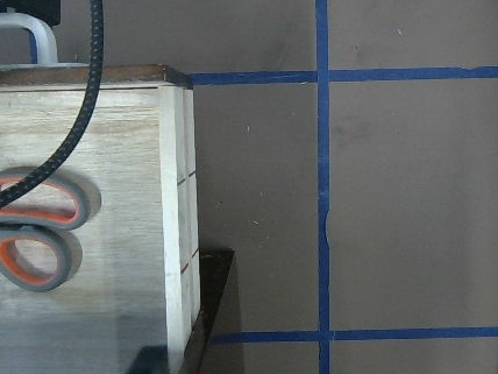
Input: whats the distance to the scissors at [22, 237] from the gripper fingers
I need it in mm. A rough figure will do.
Output: 264 millimeters.
